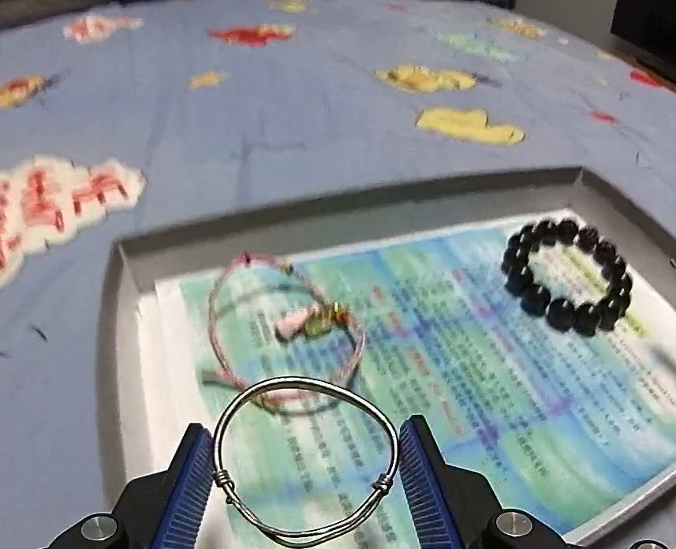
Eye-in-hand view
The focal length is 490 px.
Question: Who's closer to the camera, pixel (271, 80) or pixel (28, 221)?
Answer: pixel (28, 221)

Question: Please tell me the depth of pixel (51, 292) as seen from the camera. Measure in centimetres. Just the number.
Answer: 22.2

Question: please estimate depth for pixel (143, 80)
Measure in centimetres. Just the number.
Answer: 47.5

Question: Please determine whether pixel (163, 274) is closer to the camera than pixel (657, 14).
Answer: Yes

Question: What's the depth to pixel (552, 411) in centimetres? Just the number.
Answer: 19.0

